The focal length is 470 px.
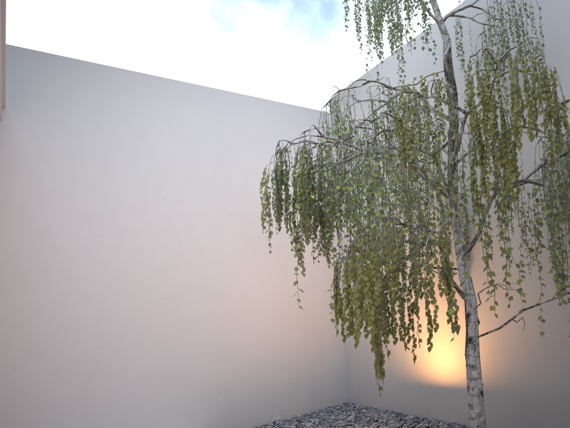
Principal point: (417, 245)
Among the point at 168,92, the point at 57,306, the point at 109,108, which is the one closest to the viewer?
the point at 57,306

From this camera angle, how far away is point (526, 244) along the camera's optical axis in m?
2.81

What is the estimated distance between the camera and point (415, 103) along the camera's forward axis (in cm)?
228

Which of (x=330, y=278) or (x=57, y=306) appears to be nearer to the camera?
(x=57, y=306)

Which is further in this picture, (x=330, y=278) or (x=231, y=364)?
(x=330, y=278)

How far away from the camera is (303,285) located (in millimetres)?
4852

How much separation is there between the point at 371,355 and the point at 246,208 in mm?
1911

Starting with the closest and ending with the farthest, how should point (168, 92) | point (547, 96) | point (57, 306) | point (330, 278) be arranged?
point (547, 96)
point (57, 306)
point (168, 92)
point (330, 278)

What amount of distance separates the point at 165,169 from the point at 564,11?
345cm

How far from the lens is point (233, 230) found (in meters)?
4.45

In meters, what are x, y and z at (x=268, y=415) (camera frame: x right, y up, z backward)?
(-1.38, -1.61, -4.44)

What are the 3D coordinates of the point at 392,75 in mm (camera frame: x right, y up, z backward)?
(-262, 1631, -4491)

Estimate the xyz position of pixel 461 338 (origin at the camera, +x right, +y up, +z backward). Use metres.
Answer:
(0.38, -0.75, -3.77)

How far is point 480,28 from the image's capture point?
3.66 metres

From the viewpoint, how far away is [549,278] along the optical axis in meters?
3.17

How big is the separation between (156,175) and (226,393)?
2033 mm

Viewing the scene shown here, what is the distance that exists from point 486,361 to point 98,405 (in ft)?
9.82

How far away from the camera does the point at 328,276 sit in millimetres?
5057

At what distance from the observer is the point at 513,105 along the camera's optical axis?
201 cm

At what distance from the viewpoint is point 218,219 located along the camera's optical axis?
14.3ft

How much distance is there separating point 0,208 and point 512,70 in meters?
3.69

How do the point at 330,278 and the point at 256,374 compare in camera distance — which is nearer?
the point at 256,374

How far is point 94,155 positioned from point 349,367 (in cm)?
305
